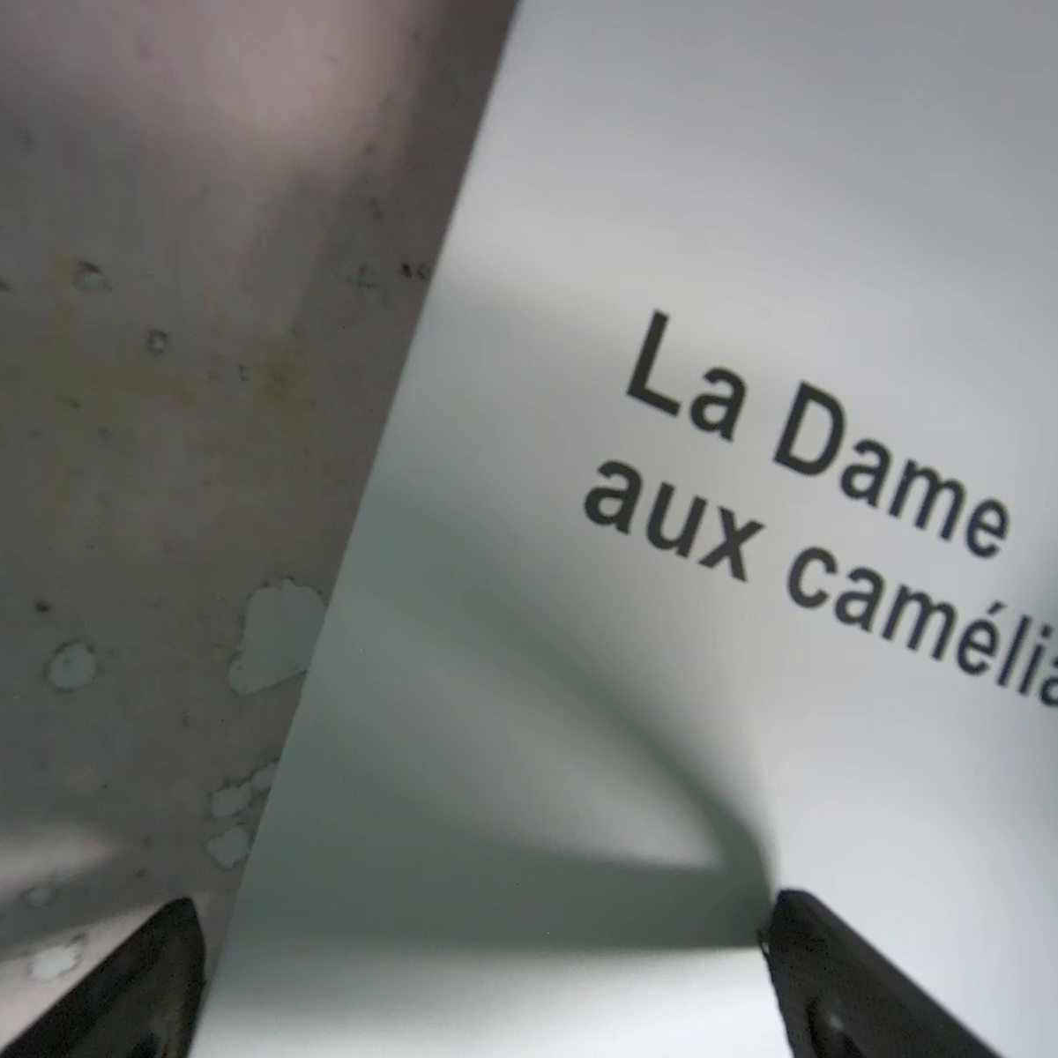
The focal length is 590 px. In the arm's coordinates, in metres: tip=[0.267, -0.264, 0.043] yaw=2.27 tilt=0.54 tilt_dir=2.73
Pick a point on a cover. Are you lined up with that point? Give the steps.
Cover: at (759, 274)
Going straight down, the gripper lands at: (478, 922)
Offset right in the image ≈ 0.034 m
Offset up in the image ≈ 0.090 m
Image right, in the arm's axes = (cos(yaw), sin(yaw)) = (cos(2.27), sin(2.27)) = (-0.644, 0.765)
Image up, in the arm's axes = (-sin(yaw), cos(yaw)) = (-0.765, -0.644)
Move = offset right × image right + offset up × image up = 0.034 × (-0.644, 0.765) + 0.090 × (-0.765, -0.644) = (-0.091, -0.032) m
Goal = tip + move = (0.267, -0.264) + (-0.091, -0.032) = (0.176, -0.296) m
Length of the move = √((-0.091)² + (-0.032)²) = 0.096 m
Lined up (within 0.02 m)? 0.096 ≥ 0.02, so no
